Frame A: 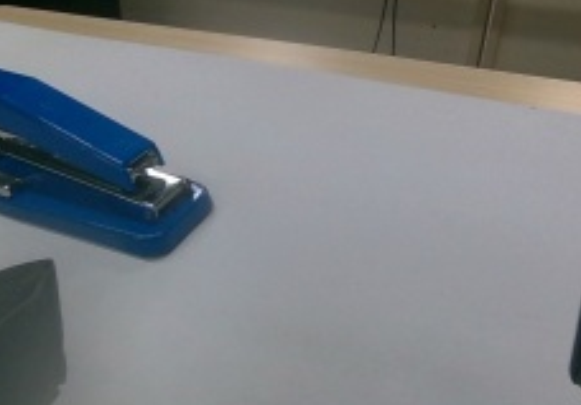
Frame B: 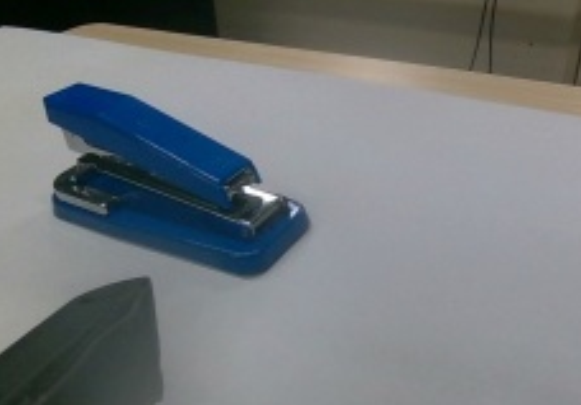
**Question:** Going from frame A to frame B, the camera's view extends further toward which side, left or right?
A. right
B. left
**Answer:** B. left

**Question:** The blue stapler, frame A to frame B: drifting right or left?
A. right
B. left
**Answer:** A. right

